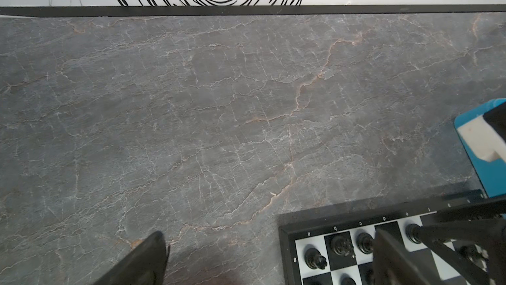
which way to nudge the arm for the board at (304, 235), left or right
Easy: right.
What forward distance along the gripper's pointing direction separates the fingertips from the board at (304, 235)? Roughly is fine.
Approximately 10 centimetres.
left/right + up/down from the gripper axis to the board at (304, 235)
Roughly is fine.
Shift 4 centimetres right and 13 centimetres down.
